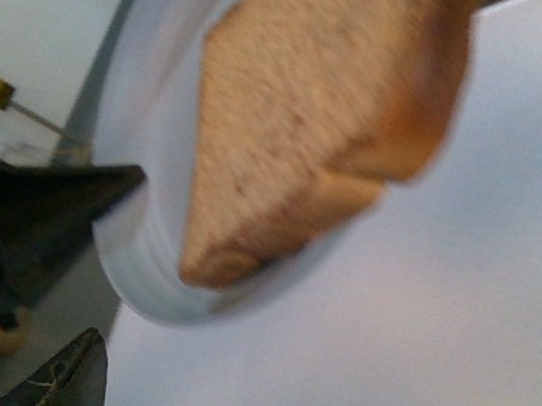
- How far forward along the gripper's axis does the bread sit relative to the gripper's fingertips? Use cm.
- 8.1 centimetres
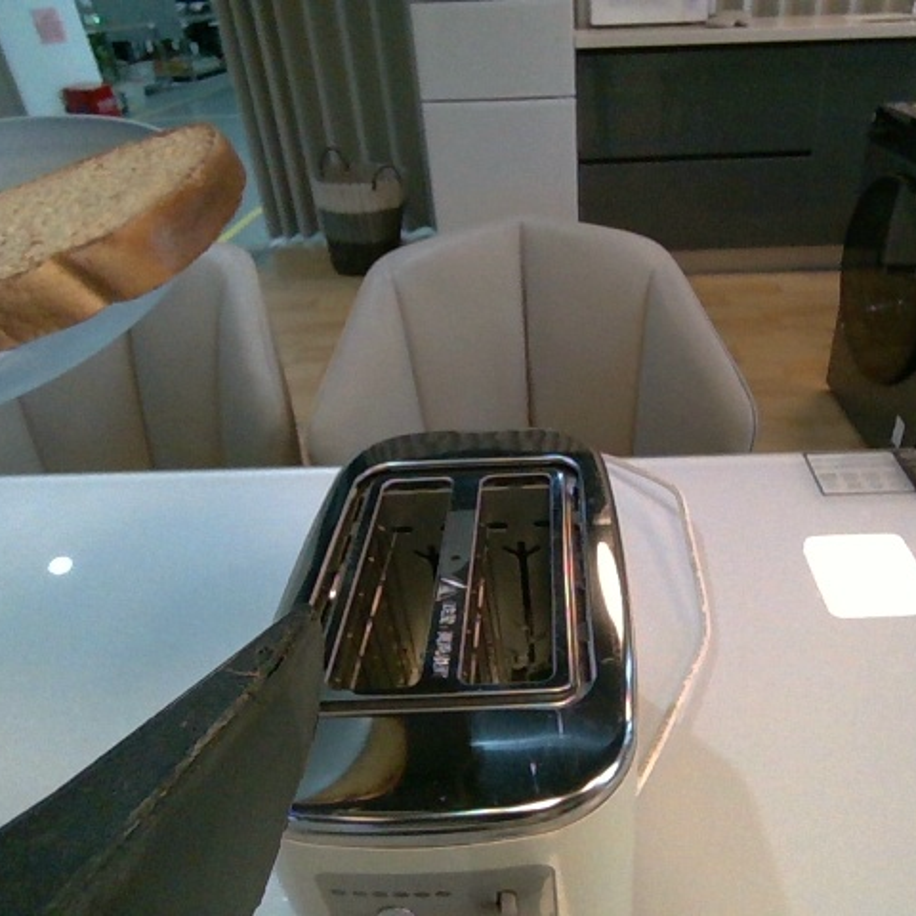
- How far forward along the gripper's axis does the toaster sit relative to the gripper's fingertips? Use cm.
- 8.9 centimetres
